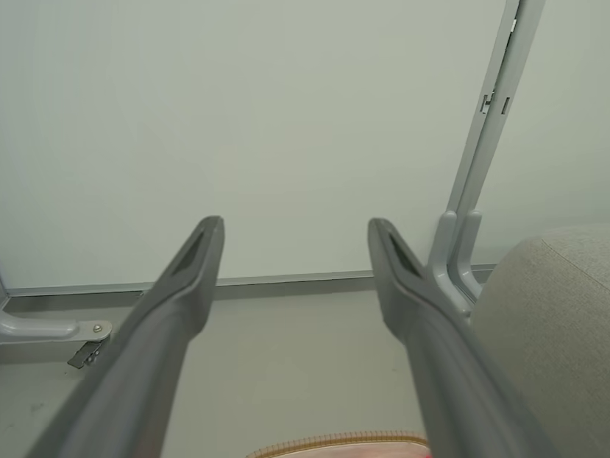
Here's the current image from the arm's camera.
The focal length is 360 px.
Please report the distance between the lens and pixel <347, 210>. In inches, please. 30.6 in
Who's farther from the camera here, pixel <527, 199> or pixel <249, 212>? pixel <527, 199>
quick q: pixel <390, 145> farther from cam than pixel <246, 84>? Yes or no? yes
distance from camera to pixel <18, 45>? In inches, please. 19.1 in
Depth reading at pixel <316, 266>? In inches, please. 32.9 in
